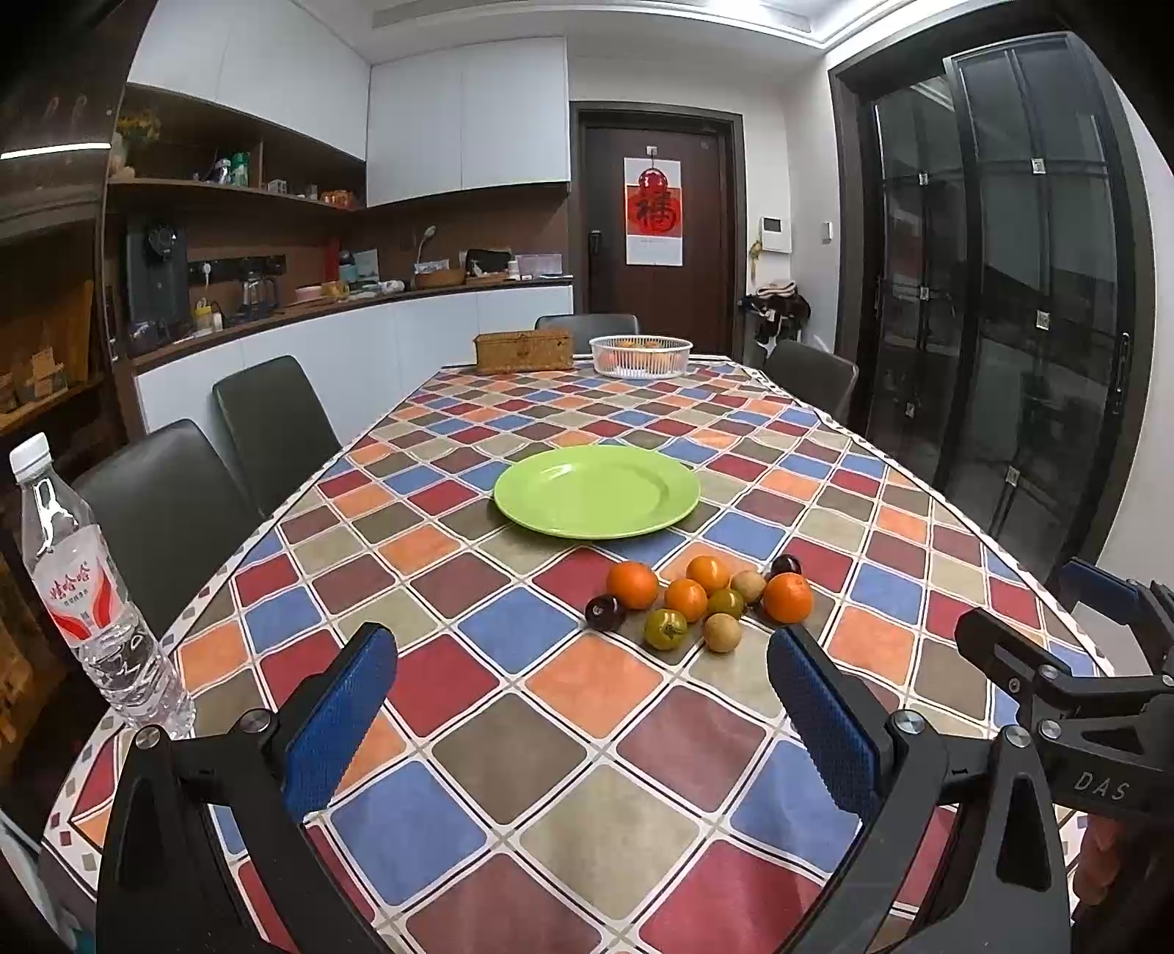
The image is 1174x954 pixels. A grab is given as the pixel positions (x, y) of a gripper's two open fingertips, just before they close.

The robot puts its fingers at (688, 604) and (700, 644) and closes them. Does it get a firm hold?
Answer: No

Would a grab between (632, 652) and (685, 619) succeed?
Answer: No

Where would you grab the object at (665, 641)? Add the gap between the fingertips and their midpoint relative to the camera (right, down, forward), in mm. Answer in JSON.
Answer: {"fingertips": [[638, 624], [694, 653]], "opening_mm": 48, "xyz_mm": [58, 97, 301]}

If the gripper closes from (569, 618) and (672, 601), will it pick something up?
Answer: No

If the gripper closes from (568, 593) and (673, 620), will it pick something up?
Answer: No

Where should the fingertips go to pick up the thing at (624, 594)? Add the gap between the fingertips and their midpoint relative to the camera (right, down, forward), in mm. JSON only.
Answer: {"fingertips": [[603, 589], [639, 622]], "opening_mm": 46, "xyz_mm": [29, 79, 331]}

